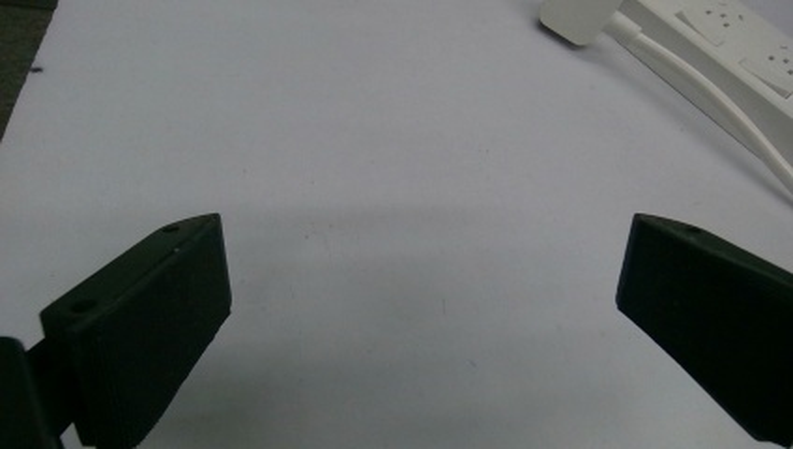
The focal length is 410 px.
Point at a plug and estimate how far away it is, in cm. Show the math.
Pixel: (576, 19)
Endpoints: (543, 23), (606, 23)
Span in the image = 606 - 543 = 63 px
Real span ≈ 3.3 cm
Distance from the camera = focal length · real span / span in the image = 410 · 3.3 / 63 = 21.5 cm
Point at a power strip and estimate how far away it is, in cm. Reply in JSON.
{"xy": [715, 32], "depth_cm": 23.3}
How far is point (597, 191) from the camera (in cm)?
18.0
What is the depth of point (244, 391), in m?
0.109
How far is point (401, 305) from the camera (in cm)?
13.2
